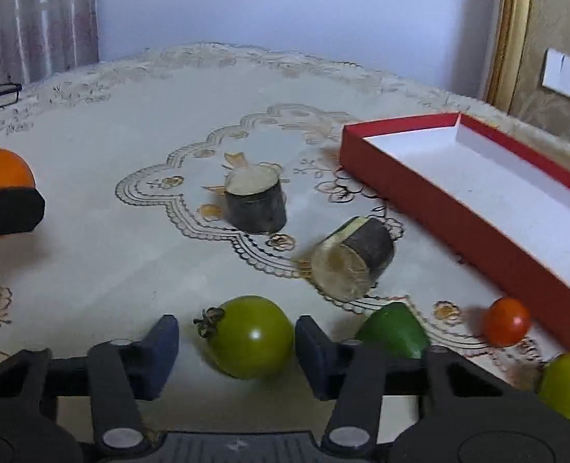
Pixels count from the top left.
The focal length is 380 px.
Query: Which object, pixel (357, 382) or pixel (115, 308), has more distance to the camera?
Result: Pixel (115, 308).
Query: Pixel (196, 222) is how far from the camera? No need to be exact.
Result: Approximately 0.24 m.
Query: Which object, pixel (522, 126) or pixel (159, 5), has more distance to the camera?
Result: Pixel (159, 5).
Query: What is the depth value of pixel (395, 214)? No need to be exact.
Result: Approximately 0.27 m.
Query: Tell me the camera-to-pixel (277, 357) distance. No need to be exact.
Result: Approximately 0.14 m.
